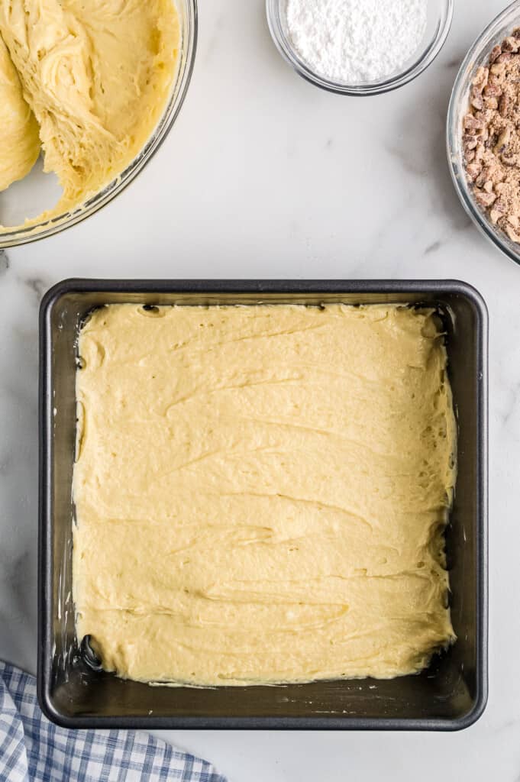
**Question:** dist the yellow cake batter at (x=261, y=492) to the square baking pan at (x=291, y=702)? Report lengths in m.
**Answer:** 0.116

**Question:** Tell me how wide the square baking pan at (x=291, y=702) is. Report lengths in m.
**Answer:** 0.243

**Question:** Is the yellow cake batter at (x=261, y=492)'s width bigger than 0.4 meters? (yes/no)
**Answer:** no

